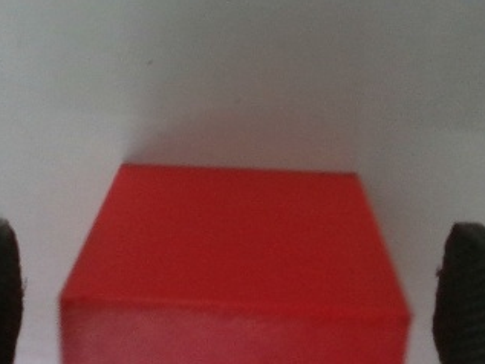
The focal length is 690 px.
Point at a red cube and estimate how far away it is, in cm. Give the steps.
Pixel: (234, 263)
Opposite edges: (75, 263), (392, 263)
Size in the image = 392 - 75 = 317 px
Actual size ≈ 5.7 cm
Depth = focal length * actual size / size in the image = 690 * 5.7 / 317 = 12.4 cm
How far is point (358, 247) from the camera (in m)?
0.128
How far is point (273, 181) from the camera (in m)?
0.150
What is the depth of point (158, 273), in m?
0.116
